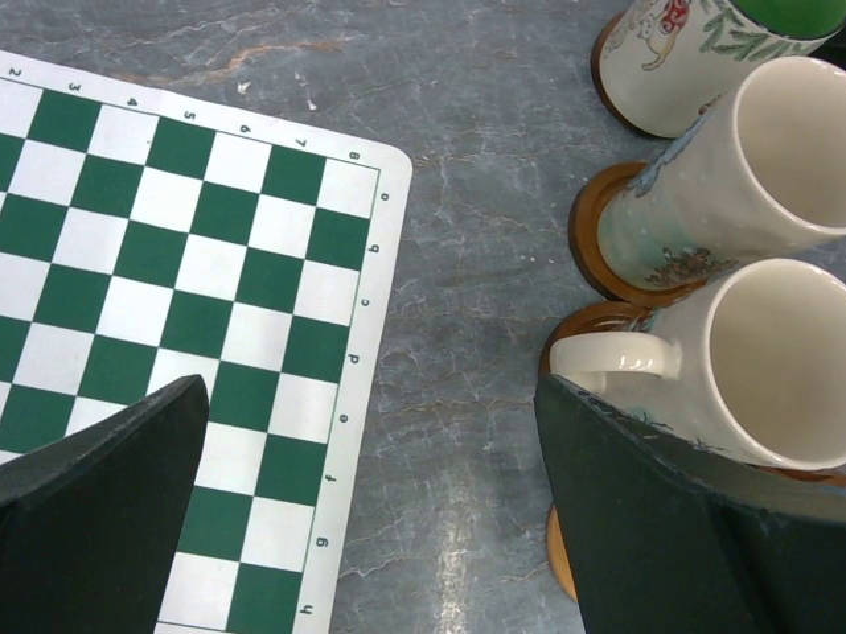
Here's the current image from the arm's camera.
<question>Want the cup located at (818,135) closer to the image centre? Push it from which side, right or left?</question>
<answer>right</answer>
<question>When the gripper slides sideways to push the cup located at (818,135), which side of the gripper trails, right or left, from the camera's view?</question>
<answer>left</answer>
